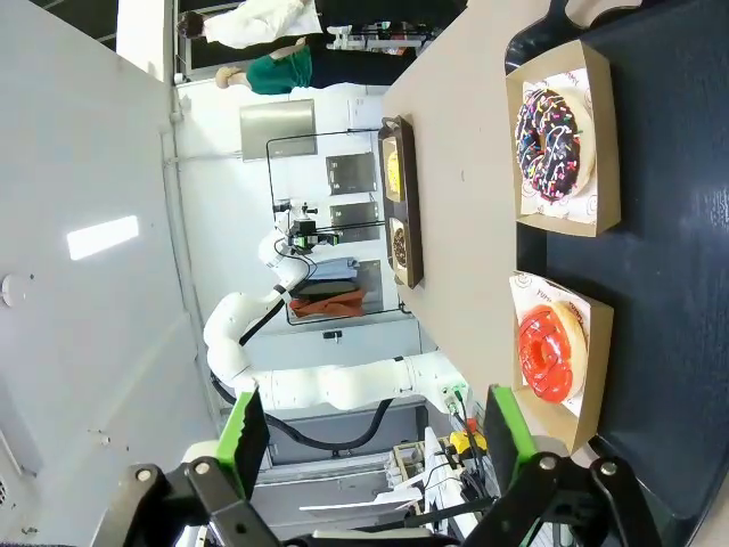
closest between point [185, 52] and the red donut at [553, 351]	The red donut at [553, 351].
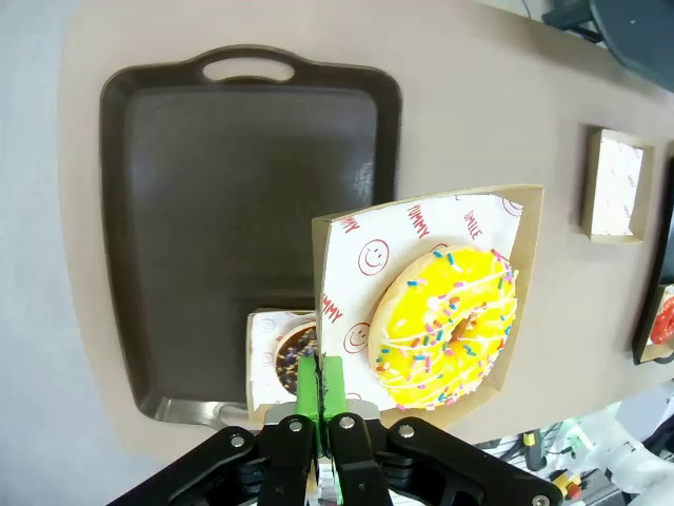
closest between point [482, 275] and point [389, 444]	Point [389, 444].
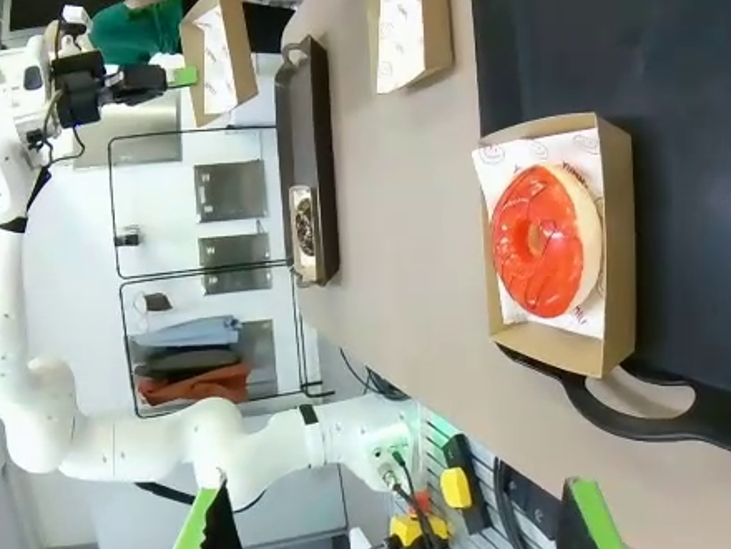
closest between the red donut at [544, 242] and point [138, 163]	The red donut at [544, 242].
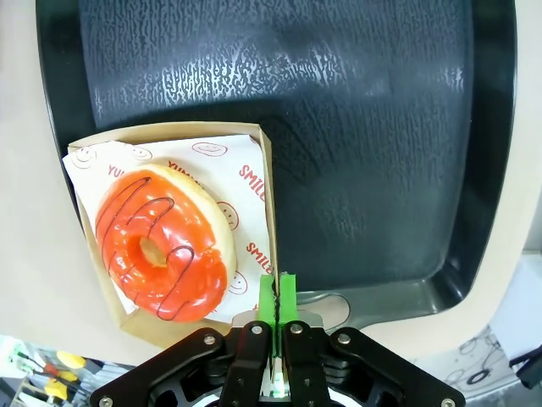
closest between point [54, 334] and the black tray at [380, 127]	The black tray at [380, 127].
